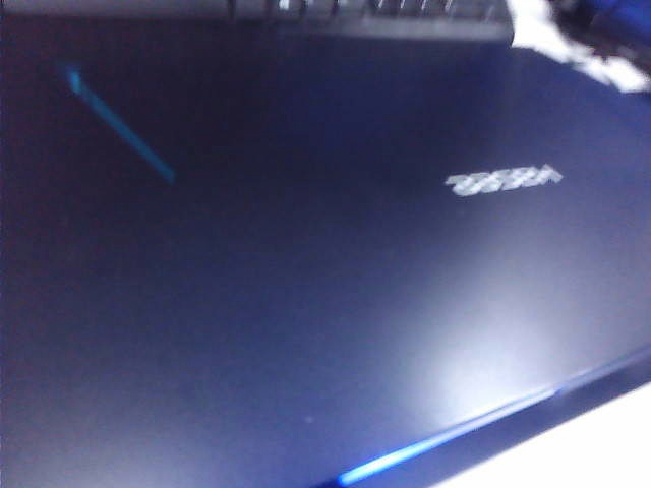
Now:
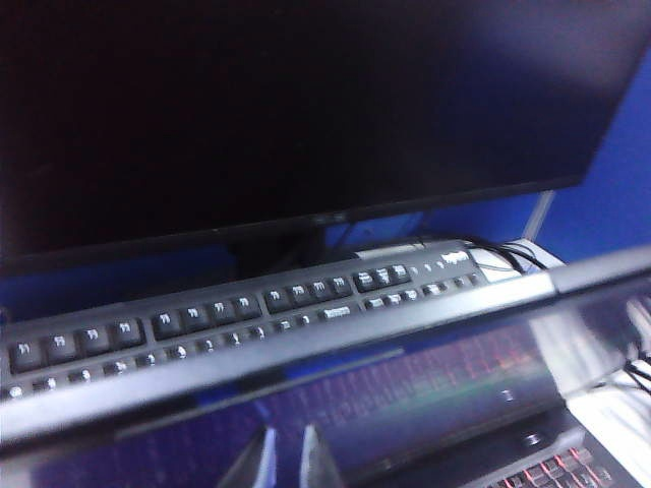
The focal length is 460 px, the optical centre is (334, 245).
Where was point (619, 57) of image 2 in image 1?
out of view
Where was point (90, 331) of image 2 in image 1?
out of view
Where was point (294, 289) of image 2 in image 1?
out of view
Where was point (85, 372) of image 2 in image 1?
out of view
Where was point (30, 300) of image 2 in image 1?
out of view
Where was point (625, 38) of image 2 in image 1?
out of view
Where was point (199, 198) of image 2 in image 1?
out of view
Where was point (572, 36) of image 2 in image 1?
out of view
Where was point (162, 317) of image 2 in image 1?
out of view
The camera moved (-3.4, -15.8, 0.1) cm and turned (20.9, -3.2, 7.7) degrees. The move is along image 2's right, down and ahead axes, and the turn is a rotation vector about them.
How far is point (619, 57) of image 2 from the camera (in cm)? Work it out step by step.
In image 1: out of view, so can't triangulate
Depth ≈ 39.0 cm
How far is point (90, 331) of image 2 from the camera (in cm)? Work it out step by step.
In image 1: out of view, so can't triangulate
Depth ≈ 30.3 cm
